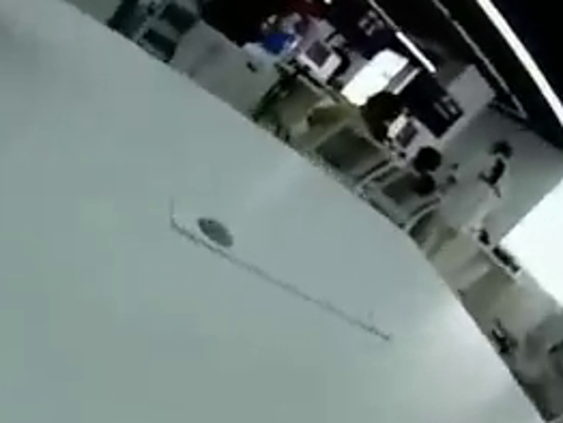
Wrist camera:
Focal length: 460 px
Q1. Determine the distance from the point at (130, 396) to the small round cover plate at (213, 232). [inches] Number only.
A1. 9.0

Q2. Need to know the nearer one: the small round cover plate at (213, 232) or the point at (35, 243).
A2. point at (35, 243)

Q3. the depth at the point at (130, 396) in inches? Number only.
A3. 8.3

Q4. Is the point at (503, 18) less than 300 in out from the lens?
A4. yes

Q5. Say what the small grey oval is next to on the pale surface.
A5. The small grey oval is next to a long, thin dark line on the pale surface.

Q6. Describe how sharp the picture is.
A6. The picture is blurry and low in detail, especially in the background.

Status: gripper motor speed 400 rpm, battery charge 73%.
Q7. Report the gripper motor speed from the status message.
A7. The gripper motor speed is 400 rpm.

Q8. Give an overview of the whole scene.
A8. A large, pale, smooth surface fills most of the tilted view, with a small grey oval and a thin dark line on it. Beyond its edge is a cluttered room with people, chairs and what look like screens. Bright strips of light show against a dark ceiling.

